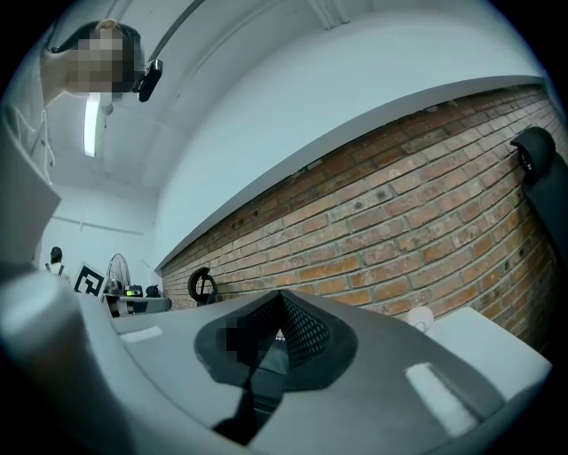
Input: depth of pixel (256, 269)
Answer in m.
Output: 0.623
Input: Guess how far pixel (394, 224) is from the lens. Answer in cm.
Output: 35.2
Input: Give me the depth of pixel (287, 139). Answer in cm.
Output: 46.2
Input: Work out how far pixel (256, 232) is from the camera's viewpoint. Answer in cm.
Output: 66.1
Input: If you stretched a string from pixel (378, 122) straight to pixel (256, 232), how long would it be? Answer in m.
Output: 0.698
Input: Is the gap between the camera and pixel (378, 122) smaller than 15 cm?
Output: no
